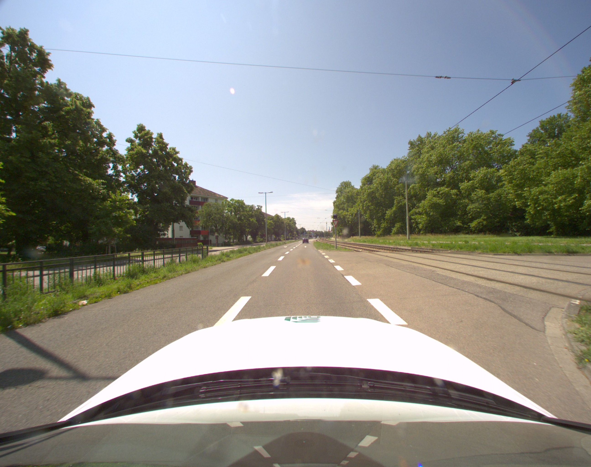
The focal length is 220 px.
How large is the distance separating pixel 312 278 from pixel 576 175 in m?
32.4

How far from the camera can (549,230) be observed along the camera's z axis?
117 feet

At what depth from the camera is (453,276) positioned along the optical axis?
699 centimetres

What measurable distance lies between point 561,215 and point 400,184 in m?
30.9

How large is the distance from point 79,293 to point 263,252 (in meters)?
20.8

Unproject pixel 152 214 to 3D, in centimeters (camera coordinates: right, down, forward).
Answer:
(-1843, -217, 2763)

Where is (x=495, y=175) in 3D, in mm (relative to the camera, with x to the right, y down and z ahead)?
(34716, -9963, 39230)

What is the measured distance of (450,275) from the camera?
718 centimetres

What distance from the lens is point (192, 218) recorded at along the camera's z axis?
3319 cm

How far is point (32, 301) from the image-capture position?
4484mm

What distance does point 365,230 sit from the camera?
255 feet

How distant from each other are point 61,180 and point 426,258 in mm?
26900

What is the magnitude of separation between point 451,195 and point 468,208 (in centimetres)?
392

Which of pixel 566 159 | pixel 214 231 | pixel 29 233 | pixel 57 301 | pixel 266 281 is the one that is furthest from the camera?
pixel 214 231

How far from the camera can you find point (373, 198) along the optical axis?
2379 inches

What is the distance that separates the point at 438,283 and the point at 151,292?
26.9 ft

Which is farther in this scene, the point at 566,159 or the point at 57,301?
the point at 566,159

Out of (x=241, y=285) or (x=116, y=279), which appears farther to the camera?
(x=116, y=279)

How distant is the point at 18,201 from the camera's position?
16.5 metres

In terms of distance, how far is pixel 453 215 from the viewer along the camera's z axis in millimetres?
45289

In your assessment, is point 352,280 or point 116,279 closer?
point 352,280

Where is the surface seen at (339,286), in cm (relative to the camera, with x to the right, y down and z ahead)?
(115, 157, 647)

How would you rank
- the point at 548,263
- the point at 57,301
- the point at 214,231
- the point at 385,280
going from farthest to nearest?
1. the point at 214,231
2. the point at 548,263
3. the point at 385,280
4. the point at 57,301
